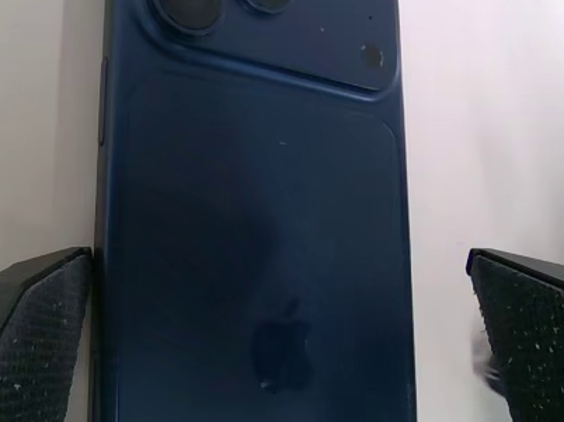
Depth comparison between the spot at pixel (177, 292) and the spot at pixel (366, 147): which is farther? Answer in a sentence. Of the spot at pixel (177, 292) and the spot at pixel (366, 147), the one sitting further away is the spot at pixel (366, 147).
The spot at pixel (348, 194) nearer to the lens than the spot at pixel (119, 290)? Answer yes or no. no
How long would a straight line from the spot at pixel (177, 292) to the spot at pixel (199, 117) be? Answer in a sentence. Between the spot at pixel (177, 292) and the spot at pixel (199, 117), the distance is 3.4 cm.
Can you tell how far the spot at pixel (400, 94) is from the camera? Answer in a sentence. The spot at pixel (400, 94) lies at roughly 14.1 cm from the camera.
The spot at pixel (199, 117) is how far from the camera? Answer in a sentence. The depth at the spot at pixel (199, 117) is 10.7 cm.
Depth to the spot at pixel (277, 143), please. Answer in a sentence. The spot at pixel (277, 143) sits 11.8 cm from the camera.
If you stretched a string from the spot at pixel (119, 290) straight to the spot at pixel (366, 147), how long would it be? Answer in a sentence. As the crow flies, the spot at pixel (119, 290) to the spot at pixel (366, 147) is 6.7 cm.
